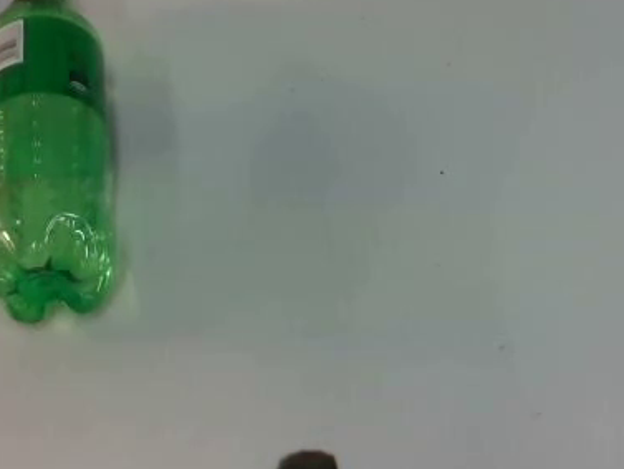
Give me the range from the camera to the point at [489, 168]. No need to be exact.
around 21 inches
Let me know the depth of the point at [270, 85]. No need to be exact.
around 23 inches
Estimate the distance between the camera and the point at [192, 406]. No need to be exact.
around 18 inches
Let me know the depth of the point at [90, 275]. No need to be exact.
around 18 inches
